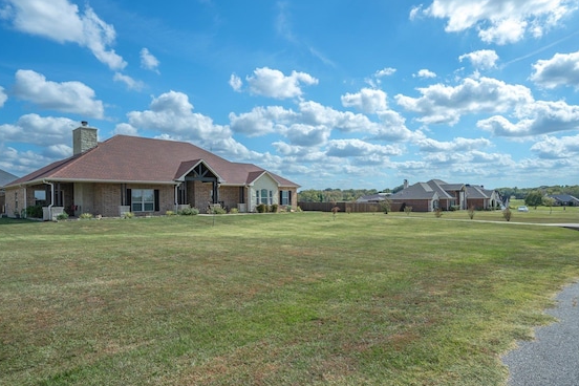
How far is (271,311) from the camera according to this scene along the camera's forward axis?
5651 mm

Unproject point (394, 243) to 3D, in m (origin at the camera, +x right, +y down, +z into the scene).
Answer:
(4.23, 2.05, 14.36)

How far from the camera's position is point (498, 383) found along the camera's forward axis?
3.48 metres

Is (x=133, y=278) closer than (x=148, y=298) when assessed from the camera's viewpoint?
No

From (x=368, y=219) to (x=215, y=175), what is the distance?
13533mm

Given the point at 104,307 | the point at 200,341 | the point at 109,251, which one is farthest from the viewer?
the point at 109,251

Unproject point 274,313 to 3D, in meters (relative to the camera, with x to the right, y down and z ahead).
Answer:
(-0.23, 1.86, 5.54)

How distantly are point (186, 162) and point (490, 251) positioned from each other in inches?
992

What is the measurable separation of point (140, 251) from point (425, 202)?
197ft

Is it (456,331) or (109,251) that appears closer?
(456,331)

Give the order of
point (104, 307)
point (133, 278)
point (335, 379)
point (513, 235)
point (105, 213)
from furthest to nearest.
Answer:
point (105, 213)
point (513, 235)
point (133, 278)
point (104, 307)
point (335, 379)

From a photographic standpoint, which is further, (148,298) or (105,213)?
(105,213)

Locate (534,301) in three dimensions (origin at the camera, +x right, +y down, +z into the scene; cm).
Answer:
(438, 195, 633)

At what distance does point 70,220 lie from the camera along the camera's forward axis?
22.4m

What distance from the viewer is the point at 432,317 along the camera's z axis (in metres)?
5.38

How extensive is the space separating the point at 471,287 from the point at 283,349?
480cm

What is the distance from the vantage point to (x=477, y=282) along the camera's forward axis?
7.67 meters

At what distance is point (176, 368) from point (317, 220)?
24.6 meters

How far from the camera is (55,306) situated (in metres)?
5.91

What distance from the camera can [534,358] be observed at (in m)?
4.03

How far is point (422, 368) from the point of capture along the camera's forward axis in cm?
376

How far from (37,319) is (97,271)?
3.44 metres

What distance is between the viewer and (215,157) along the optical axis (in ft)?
124
